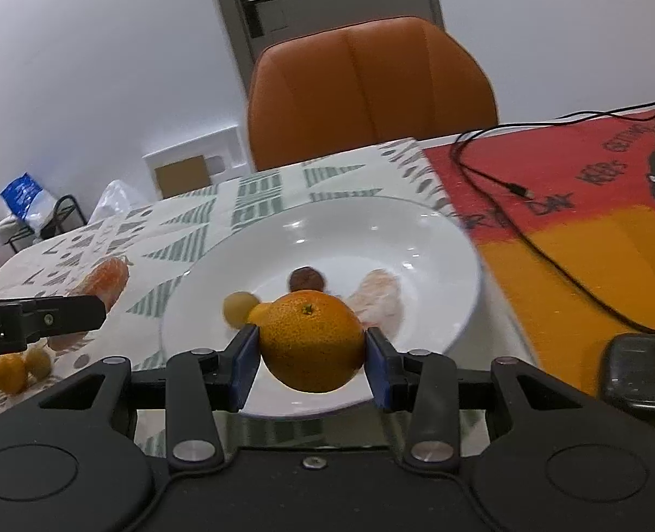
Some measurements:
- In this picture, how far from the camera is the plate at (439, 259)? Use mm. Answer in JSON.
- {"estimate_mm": 261}
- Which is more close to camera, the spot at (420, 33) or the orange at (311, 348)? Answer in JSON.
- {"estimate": "orange at (311, 348)"}
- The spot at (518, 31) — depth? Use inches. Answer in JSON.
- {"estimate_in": 37.2}
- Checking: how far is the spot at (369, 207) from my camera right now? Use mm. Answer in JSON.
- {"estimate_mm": 316}
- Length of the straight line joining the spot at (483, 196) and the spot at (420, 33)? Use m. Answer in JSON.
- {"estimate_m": 0.511}
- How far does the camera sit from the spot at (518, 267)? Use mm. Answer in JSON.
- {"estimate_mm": 279}
